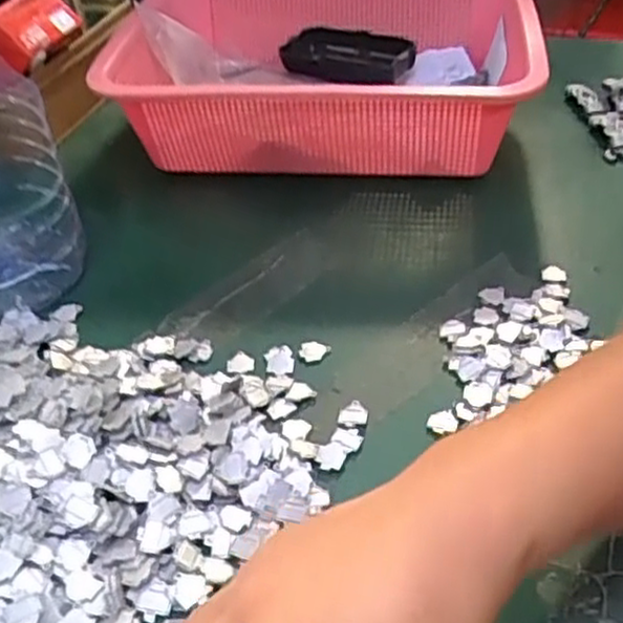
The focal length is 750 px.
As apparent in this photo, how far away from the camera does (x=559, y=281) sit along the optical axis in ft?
1.43

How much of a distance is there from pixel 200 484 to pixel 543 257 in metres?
0.25

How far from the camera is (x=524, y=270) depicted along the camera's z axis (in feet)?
1.46

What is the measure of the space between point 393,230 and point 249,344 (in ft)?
0.45

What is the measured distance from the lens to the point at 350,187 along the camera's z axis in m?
0.52

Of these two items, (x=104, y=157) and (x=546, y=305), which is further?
(x=104, y=157)

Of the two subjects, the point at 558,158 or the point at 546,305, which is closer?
the point at 546,305

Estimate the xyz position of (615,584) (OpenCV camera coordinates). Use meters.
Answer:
(0.122, 0.110, 0.296)

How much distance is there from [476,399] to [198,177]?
27.6 centimetres

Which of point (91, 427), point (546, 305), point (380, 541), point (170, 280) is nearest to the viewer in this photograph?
point (380, 541)

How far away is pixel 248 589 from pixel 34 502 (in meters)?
0.13

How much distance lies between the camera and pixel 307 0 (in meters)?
0.62

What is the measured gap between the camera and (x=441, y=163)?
50.7 centimetres

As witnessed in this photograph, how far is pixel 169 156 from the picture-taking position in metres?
0.53

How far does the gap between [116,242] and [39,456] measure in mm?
195

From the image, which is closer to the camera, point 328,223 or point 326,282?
point 326,282

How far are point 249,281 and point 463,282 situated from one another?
0.13m

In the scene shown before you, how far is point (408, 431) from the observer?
1.188ft

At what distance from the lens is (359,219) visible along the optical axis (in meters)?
0.50

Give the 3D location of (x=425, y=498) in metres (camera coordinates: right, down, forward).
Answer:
(0.036, 0.059, 0.233)

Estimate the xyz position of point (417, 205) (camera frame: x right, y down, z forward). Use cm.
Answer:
(7.3, -7.2, 50.7)

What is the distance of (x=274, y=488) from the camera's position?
1.090 ft

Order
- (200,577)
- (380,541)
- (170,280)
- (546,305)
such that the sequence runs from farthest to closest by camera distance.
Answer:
(170,280) > (546,305) > (200,577) > (380,541)
